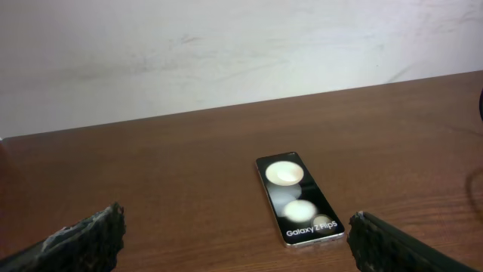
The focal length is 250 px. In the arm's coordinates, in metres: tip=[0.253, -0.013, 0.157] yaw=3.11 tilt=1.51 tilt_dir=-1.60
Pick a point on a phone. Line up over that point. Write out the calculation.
Phone: pixel (309, 223)
Spot straight below the gripper: below the picture
Error right in the picture ≈ 0.060 m
Error up in the picture ≈ 0.133 m
Picture right, in the arm's axes = (cos(yaw), sin(yaw)) = (cos(3.11), sin(3.11)) = (-1.000, 0.032)
Picture up, in the arm's axes = (-sin(yaw), cos(yaw)) = (-0.032, -1.000)
Move = error right × picture right + error up × picture up = 0.060 × (-1.000, 0.032) + 0.133 × (-0.032, -1.000) = (-0.064, -0.131) m
Goal = tip + move = (0.253, -0.013) + (-0.064, -0.131) = (0.189, -0.144) m
Length of the move = √((-0.064)² + (-0.131)²) = 0.146 m
Lined up before moving (within 0.02 m)? 0.146 ≥ 0.02, so no
